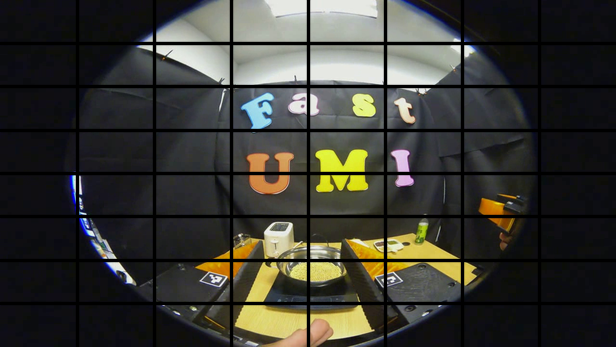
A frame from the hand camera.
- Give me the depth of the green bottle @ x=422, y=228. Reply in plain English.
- The camera depth at the green bottle @ x=422, y=228 is 56.5 cm.
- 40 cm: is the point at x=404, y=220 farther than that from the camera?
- yes
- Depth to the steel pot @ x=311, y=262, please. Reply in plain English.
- The range from the camera to the steel pot @ x=311, y=262 is 51.1 cm.
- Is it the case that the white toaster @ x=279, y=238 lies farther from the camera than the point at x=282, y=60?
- no
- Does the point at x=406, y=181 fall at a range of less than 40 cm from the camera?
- no
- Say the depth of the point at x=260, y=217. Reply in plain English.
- Relative to the camera, the point at x=260, y=217 sits at a depth of 91.9 cm.
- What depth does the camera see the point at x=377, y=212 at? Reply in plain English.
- The point at x=377, y=212 has a depth from the camera of 88.9 cm.
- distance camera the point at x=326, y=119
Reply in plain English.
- The camera is separated from the point at x=326, y=119 by 95.7 cm.
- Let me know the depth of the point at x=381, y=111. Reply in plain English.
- As far as I can tell, the point at x=381, y=111 is 93.5 cm from the camera.
